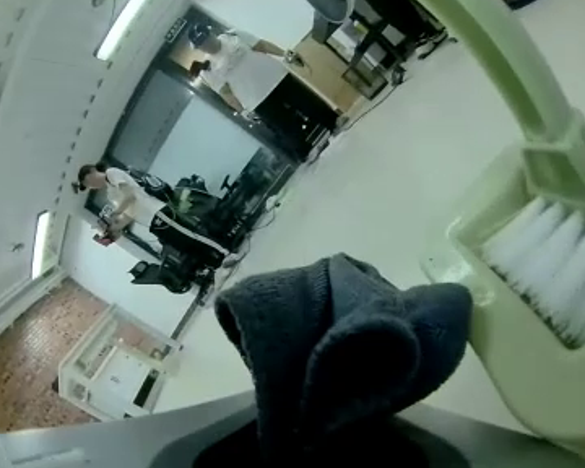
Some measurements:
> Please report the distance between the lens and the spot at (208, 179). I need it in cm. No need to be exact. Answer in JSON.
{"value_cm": 347}
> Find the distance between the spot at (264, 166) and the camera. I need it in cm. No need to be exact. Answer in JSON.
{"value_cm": 338}
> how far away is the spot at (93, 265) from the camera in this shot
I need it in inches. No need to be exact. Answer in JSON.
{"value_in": 142}
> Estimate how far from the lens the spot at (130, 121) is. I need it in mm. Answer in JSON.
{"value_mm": 3240}
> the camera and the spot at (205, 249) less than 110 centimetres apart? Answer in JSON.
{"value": false}
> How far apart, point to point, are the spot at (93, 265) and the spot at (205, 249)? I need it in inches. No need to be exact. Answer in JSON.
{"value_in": 123}
